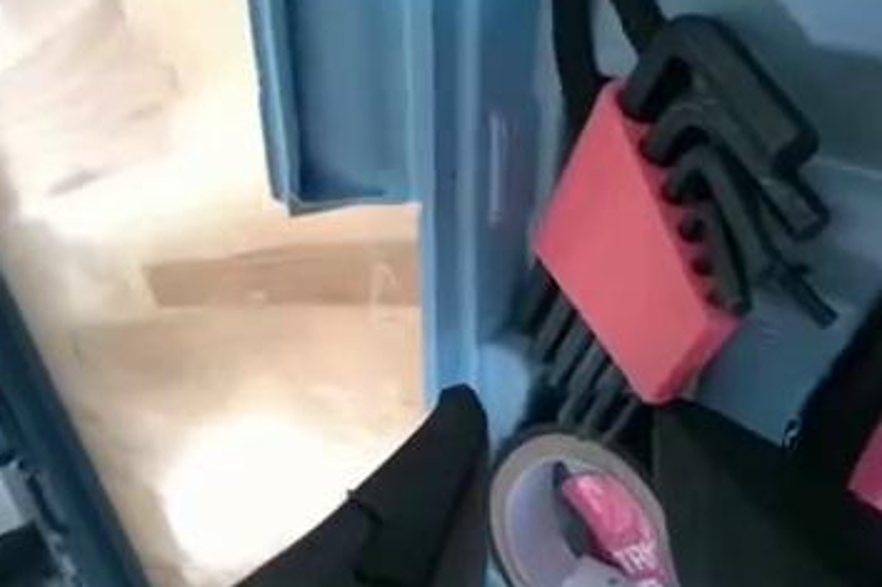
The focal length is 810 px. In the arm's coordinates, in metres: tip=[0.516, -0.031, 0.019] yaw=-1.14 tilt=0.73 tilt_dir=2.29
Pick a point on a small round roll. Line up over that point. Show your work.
Small round roll: at (573, 545)
Spot straight below the gripper: (636, 404)
Error right in the picture: about -0.007 m
Error up in the picture: about -0.033 m
Picture right, in the arm's axes = (cos(yaw), sin(yaw)) = (cos(-1.14), sin(-1.14)) = (0.418, -0.909)
Picture up, in the arm's axes = (-sin(yaw), cos(yaw)) = (0.909, 0.418)
Move = error right * picture right + error up * picture up = -0.007 * (0.418, -0.909) + (-0.033) * (0.909, 0.418) = (-0.033, -0.007) m
New position = tip + move = (0.516, -0.031) + (-0.033, -0.007) = (0.483, -0.038) m
Distance to move = sqrt((-0.033)^2 + (-0.007)^2) = 0.034 m
Lined up before the move (within 0.02 m)? 0.034 >= 0.02, so no
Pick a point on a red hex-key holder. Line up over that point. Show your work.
Red hex-key holder: at (660, 226)
Spot straight below the gripper: (636, 404)
Error right in the picture: about 0.001 m
Error up in the picture: about 0.028 m
Picture right, in the arm's axes = (cos(yaw), sin(yaw)) = (cos(-1.14), sin(-1.14)) = (0.418, -0.909)
Picture up, in the arm's axes = (-sin(yaw), cos(yaw)) = (0.909, 0.418)
Move = error right * picture right + error up * picture up = 0.001 * (0.418, -0.909) + 0.028 * (0.909, 0.418) = (0.026, 0.011) m
New position = tip + move = (0.516, -0.031) + (0.026, 0.011) = (0.542, -0.020) m
Distance to move = sqrt(0.026^2 + 0.011^2) = 0.028 m
Lined up before the move (within 0.02 m)? 0.028 >= 0.02, so no
